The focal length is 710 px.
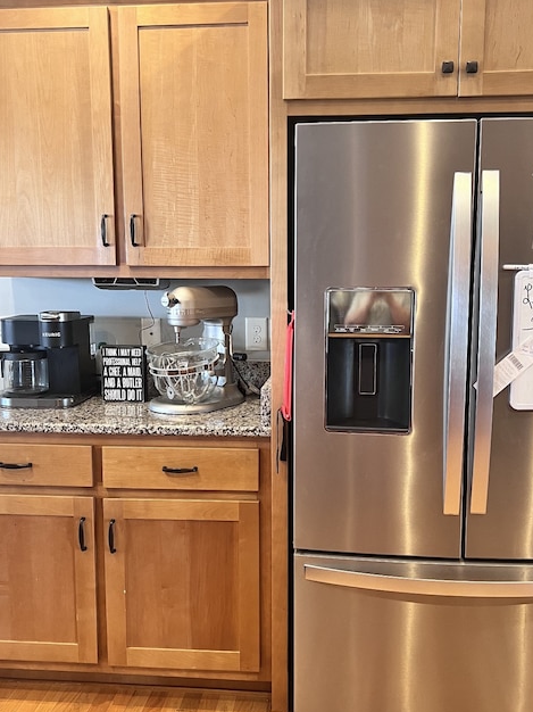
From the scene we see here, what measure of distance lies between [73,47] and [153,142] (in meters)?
0.41

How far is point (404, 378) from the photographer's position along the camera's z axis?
191 centimetres

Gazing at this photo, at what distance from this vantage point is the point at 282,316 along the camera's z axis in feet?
6.73

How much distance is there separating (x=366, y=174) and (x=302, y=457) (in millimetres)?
778

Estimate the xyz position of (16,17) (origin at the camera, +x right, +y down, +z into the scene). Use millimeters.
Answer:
(-836, -1132, 2420)

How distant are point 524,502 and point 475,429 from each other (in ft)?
0.83

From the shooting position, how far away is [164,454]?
7.36 feet

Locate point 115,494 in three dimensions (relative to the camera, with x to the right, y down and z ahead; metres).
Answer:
(-0.48, 0.44, 2.29)

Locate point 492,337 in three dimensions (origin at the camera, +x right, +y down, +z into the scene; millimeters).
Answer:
(578, -48, 1807)

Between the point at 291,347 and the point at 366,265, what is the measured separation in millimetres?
322

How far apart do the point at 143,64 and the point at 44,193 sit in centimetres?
55

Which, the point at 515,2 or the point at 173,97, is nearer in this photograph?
the point at 515,2

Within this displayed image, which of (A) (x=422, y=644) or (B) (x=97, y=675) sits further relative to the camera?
(B) (x=97, y=675)

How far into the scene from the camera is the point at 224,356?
8.18ft

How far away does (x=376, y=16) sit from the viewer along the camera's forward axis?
1.90 metres

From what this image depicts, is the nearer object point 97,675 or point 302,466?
point 302,466

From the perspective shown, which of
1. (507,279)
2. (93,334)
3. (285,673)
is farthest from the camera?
(93,334)

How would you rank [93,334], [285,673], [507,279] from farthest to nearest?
[93,334]
[285,673]
[507,279]

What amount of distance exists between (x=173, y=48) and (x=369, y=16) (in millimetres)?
755

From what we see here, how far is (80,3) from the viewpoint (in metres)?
2.40

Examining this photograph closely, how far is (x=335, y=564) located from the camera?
1983mm

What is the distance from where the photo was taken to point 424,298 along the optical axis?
1854mm

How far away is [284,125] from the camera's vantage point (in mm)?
1998
